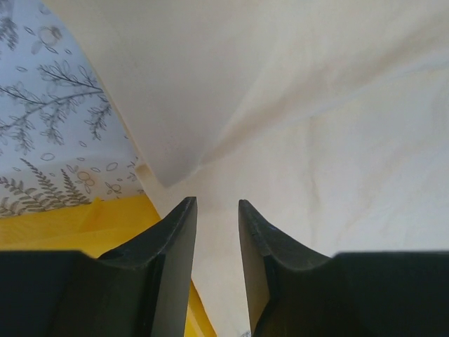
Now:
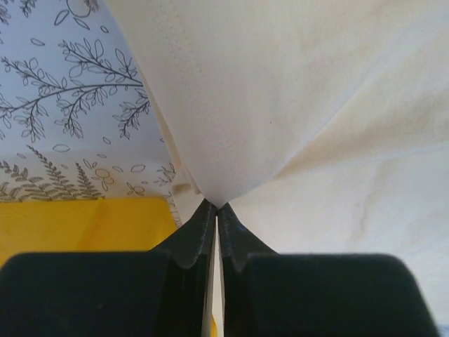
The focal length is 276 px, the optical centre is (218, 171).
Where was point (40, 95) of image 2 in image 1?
[27, 112]
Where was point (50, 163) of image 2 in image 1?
[40, 172]
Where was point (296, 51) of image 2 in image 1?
[208, 45]
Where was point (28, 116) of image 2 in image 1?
[19, 132]
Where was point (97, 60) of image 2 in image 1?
[66, 76]
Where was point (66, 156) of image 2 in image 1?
[53, 163]
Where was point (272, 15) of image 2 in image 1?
[183, 21]
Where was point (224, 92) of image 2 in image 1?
[162, 85]
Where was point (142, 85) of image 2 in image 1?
[102, 91]
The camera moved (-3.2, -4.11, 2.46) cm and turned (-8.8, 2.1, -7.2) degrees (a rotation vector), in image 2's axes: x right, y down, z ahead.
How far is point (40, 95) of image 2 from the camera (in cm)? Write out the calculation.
In image 1: (27, 112)
Lens distortion: small
Corrected for the turn = (27, 112) rotated by (8.8, -2.1, 7.2) degrees = (13, 37)
Disparity in y = 37 - 95 = -58 px
Pixels from centre = 37 - 171 = -134 px
Depth = (focal length · move down - pixels from centre · move ahead) / disparity = (276 · (-4.11) - (-134) · 2.46) / (-58) = (-1134.36 - (-329.64)) / (-58) = -804.72 / (-58) = 13.9 cm
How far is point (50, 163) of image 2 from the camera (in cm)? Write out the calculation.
In image 1: (40, 172)
Lens distortion: small
Corrected for the turn = (40, 172) rotated by (8.8, -2.1, 7.2) degrees = (26, 105)
Disparity in y = 105 - 163 = -58 px
Pixels from centre = 105 - 171 = -66 px
Depth = (focal length · move down - pixels from centre · move ahead) / disparity = (276 · (-4.11) - (-66) · 2.46) / (-58) = (-1134.36 - (-162.36)) / (-58) = -972 / (-58) = 16.8 cm
